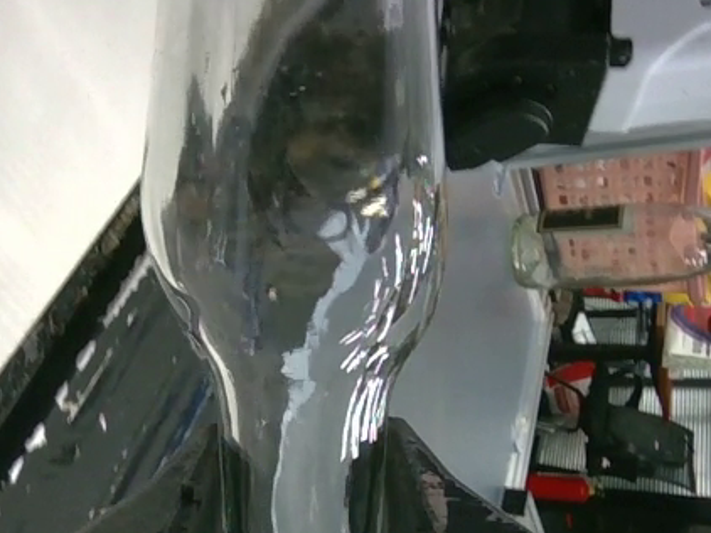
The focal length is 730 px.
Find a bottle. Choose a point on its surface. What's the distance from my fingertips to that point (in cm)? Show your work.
Where the fingertips would meet: at (305, 436), depth ≈ 14.9 cm
Bottle: at (622, 245), depth ≈ 72.1 cm
Forward = object depth - fingertip depth = 72.1 - 14.9 = 57.2 cm
Right of the fingertips ≈ 30.8 cm
Down from the fingertips ≈ -11.7 cm
Total distance = √(forward² + right² + down²) = √(57.2² + 30.8² + (-11.7)²) = 66.0 cm
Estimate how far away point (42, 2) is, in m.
0.240
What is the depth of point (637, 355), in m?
3.427
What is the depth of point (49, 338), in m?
0.244
